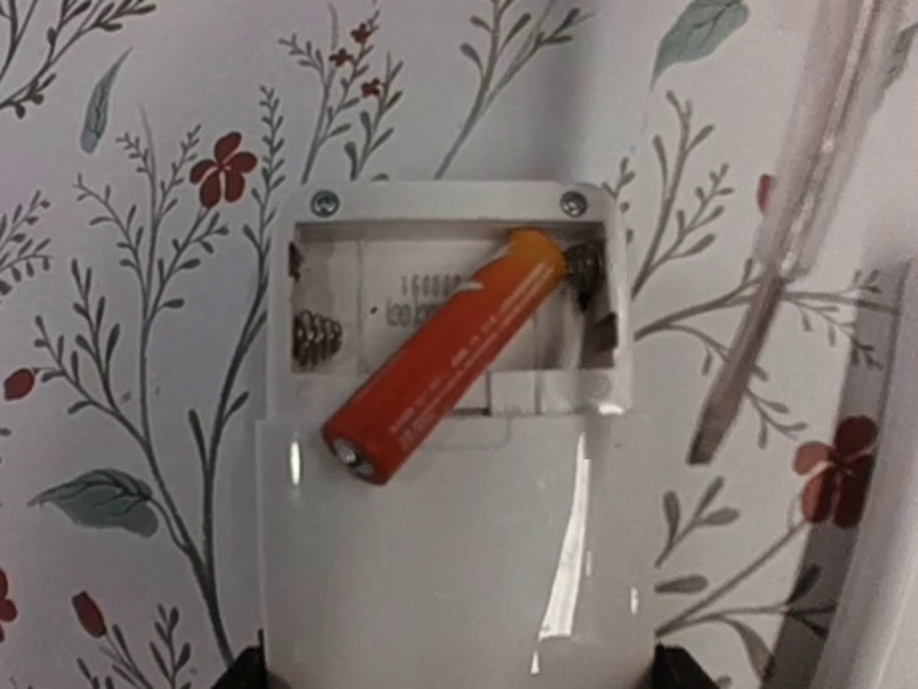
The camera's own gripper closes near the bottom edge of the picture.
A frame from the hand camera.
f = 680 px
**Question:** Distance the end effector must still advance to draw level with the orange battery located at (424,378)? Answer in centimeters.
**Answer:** 1.2 centimeters

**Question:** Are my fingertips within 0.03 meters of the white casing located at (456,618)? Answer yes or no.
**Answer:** yes

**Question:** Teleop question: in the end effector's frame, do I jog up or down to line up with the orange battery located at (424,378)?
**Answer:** up

